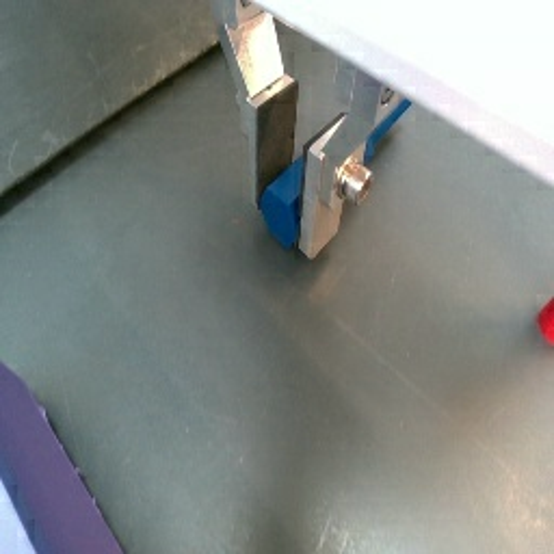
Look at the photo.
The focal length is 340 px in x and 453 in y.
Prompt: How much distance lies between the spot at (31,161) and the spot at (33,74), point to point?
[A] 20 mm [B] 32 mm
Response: B

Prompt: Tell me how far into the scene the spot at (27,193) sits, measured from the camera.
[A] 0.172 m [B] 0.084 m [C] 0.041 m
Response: A

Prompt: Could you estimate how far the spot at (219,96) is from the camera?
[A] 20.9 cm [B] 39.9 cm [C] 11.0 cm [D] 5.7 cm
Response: A

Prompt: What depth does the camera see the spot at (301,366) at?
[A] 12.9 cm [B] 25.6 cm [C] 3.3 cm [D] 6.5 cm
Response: A

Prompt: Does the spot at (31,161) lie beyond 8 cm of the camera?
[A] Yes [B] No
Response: A

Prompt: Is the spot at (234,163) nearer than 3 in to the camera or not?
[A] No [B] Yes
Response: A

